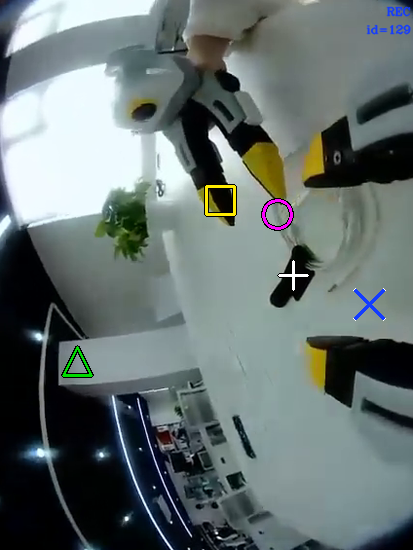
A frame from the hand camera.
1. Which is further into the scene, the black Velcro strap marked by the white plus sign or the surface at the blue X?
black Velcro strap marked by the white plus sign
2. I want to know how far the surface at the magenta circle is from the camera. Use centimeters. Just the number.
20.5
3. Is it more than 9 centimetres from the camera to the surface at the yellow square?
Yep
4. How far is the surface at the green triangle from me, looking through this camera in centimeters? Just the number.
220.9
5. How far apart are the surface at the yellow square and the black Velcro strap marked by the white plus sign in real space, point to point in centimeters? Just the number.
10.4
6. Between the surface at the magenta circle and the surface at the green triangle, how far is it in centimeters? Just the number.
299.4
